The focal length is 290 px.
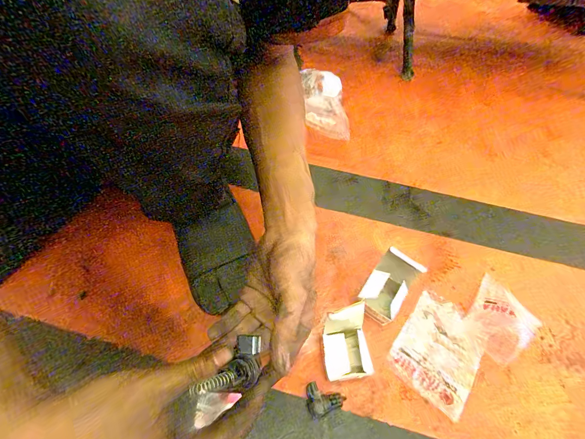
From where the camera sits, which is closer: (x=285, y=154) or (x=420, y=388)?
(x=285, y=154)

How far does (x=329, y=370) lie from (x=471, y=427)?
0.622ft

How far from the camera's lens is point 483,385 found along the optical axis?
15.57 inches

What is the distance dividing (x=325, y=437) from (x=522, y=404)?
26.2 cm

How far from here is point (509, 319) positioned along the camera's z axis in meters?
0.43

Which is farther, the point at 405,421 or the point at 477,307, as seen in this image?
the point at 477,307

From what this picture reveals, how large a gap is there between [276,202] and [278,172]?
1.34 inches

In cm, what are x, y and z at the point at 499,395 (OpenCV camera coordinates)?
(27.2, 23.2, 39.1)

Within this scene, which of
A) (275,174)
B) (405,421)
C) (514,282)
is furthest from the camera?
(514,282)

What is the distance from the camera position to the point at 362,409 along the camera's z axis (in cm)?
37.6

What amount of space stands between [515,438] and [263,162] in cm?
45.7

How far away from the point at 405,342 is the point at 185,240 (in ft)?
1.15

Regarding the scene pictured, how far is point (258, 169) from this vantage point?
32.5 cm

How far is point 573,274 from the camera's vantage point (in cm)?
49.8

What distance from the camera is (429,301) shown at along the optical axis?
1.490 ft

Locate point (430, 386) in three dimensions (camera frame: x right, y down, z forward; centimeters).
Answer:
(18.4, 22.2, 39.3)

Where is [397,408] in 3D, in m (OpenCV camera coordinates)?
(0.134, 0.241, 0.377)

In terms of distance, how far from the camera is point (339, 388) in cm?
38.3

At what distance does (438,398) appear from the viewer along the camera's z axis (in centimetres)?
38.6

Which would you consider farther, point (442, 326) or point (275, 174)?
point (442, 326)

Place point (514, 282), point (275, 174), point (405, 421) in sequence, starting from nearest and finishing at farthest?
point (275, 174)
point (405, 421)
point (514, 282)

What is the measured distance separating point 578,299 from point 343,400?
1.360ft

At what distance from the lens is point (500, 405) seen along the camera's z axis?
1.264 feet
